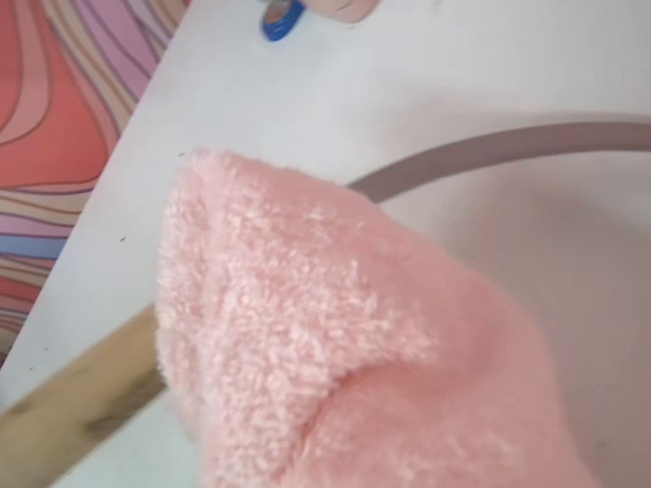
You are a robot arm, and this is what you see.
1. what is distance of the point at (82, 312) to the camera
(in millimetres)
365 millimetres
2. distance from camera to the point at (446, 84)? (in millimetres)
221 millimetres
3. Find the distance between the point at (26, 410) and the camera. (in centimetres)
9.8 centimetres
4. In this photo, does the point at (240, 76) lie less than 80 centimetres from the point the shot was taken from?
Yes
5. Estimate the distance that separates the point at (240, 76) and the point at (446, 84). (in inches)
7.5 inches
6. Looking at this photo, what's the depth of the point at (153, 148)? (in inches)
15.3 inches
